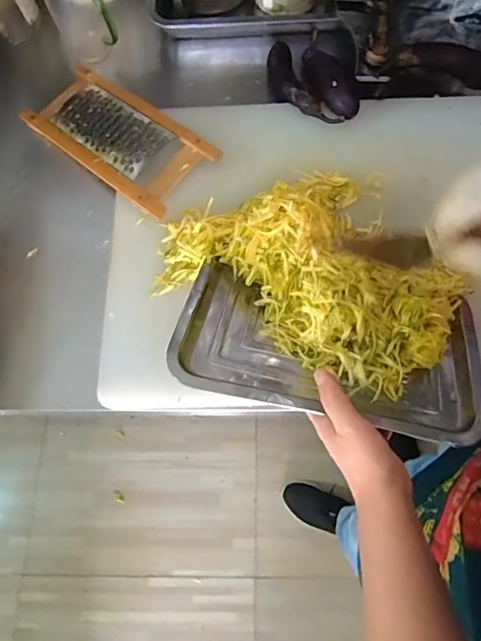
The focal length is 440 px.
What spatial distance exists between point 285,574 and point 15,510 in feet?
2.50

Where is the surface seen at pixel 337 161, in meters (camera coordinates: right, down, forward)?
(0.128, -0.210, 0.563)

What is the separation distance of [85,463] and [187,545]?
0.36 m

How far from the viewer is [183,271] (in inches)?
21.15

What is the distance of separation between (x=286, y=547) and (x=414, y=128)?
3.465 ft

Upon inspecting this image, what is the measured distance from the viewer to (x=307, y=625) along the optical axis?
1.21 m

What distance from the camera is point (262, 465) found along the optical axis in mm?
1265

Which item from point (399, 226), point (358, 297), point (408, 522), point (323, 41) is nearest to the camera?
point (408, 522)

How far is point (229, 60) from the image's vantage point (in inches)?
26.73

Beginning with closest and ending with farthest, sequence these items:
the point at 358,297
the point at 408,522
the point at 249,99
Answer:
the point at 408,522
the point at 358,297
the point at 249,99

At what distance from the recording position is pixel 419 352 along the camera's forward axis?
0.44 meters

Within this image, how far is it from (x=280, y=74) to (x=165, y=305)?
36.4 centimetres

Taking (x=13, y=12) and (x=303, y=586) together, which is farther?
(x=303, y=586)

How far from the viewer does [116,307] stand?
1.749 ft

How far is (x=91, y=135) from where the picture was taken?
592mm

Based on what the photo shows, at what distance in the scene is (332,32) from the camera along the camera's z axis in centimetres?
64.4

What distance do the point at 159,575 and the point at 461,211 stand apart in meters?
1.25

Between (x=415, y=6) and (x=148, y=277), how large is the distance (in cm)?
54.7

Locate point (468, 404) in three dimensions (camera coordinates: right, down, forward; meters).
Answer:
(0.219, 0.079, 0.425)

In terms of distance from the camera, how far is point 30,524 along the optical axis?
50.92 inches

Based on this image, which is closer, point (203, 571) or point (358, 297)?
point (358, 297)

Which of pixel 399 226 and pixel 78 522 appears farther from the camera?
pixel 78 522

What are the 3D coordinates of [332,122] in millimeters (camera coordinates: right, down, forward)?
(124, -265, 569)
